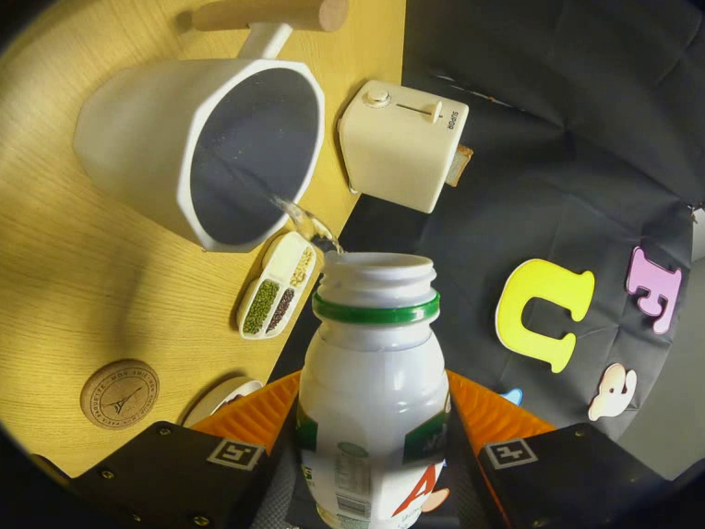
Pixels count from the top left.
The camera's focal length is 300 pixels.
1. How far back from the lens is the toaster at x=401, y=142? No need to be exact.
about 0.35 meters
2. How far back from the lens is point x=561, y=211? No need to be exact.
about 0.68 meters
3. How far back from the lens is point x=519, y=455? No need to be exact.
about 0.06 meters
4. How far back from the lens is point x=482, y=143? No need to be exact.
about 0.72 meters
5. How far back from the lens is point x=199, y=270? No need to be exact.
about 0.26 meters
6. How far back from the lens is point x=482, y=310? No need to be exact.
about 0.66 meters
